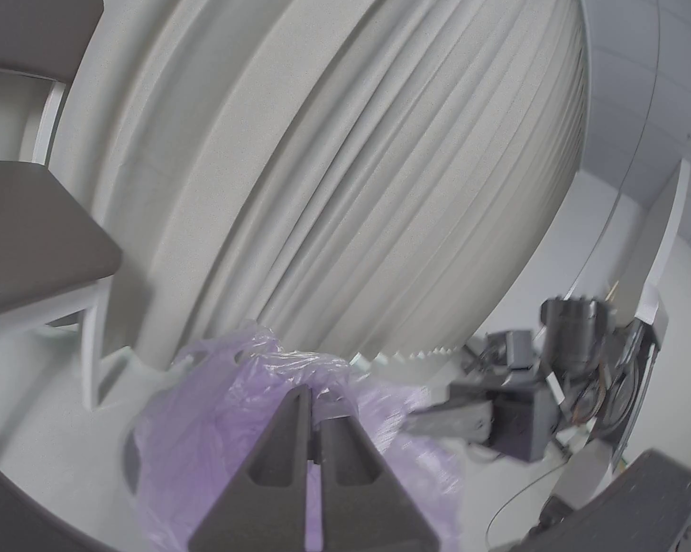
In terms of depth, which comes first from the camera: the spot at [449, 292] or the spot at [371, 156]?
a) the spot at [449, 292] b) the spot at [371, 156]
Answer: b
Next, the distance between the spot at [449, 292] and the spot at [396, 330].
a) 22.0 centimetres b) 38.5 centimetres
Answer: b
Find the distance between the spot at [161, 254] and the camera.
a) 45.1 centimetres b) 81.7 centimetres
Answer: a
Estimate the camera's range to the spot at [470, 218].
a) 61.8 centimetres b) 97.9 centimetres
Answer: b
